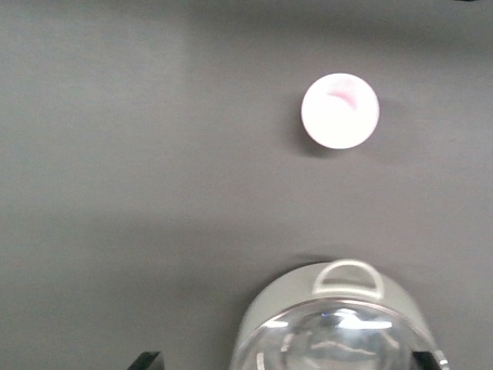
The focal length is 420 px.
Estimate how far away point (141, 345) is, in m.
0.578
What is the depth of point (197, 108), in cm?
51.4
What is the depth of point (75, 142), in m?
0.521
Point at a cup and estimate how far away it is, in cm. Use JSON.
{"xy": [338, 110], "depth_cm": 51.1}
